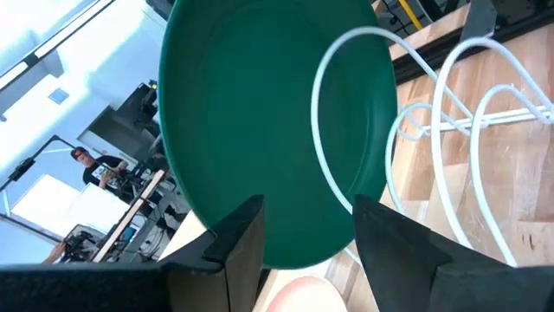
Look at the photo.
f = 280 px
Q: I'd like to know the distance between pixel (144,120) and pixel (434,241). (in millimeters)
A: Approximately 3485 mm.
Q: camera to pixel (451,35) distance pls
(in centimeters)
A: 51.9 cm or so.
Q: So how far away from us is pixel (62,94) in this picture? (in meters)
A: Estimated at 3.327 m.
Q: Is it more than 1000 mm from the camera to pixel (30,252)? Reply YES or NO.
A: YES
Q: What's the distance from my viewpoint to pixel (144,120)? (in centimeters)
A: Its depth is about 314.8 cm.
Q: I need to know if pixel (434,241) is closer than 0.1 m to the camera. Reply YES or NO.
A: YES
